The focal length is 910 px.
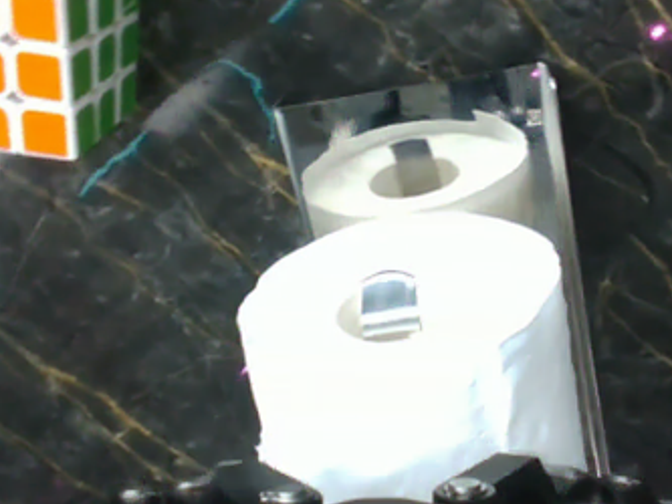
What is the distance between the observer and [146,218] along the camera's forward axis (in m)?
0.356

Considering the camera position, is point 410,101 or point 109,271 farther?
point 109,271

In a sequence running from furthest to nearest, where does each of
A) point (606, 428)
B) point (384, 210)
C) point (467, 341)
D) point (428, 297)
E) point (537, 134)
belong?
point (606, 428)
point (384, 210)
point (537, 134)
point (428, 297)
point (467, 341)

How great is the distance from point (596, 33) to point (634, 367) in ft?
0.437

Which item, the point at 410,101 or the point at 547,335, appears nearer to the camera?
the point at 547,335

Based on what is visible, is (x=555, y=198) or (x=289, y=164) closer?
(x=555, y=198)

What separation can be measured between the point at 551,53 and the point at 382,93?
59mm

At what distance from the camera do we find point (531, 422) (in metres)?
0.245

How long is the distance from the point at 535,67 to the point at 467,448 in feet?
0.430

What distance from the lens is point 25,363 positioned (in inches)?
15.88

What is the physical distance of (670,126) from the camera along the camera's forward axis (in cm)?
29.7

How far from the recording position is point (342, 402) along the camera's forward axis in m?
0.240

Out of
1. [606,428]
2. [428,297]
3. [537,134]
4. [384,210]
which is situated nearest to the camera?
[428,297]

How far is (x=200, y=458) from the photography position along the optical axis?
1.350 feet

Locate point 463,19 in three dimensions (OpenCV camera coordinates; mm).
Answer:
(42, -76, 294)

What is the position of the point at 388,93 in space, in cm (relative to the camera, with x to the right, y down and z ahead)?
(1.8, -5.4, 31.0)

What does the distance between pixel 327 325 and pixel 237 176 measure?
9.7 cm

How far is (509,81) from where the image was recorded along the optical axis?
11.78 inches

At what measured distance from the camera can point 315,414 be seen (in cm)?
24.5

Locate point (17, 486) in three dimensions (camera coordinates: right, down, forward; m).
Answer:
(-0.147, 0.108, 0.438)

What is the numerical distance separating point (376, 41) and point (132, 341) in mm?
168

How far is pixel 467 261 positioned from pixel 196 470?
198mm

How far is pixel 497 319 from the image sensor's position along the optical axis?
0.245 meters
